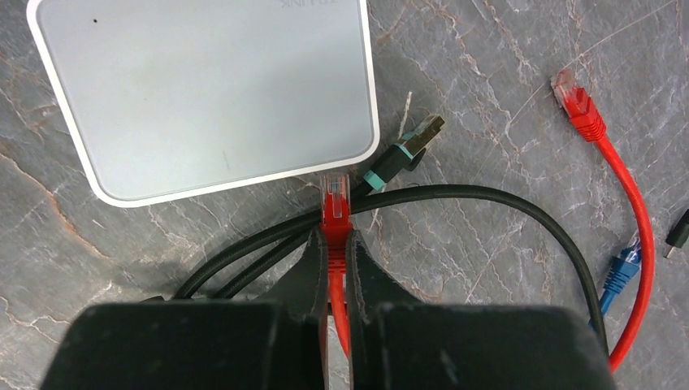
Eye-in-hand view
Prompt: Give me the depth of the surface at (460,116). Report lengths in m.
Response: 0.170 metres

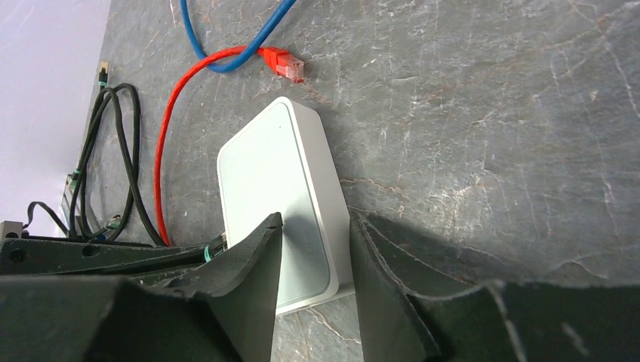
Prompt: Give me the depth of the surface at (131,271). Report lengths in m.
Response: 0.203 metres

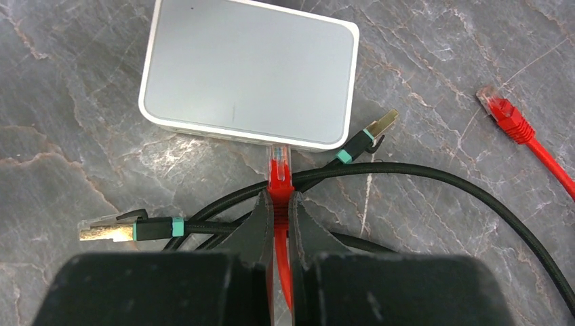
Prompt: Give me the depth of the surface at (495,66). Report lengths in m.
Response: 0.193 metres

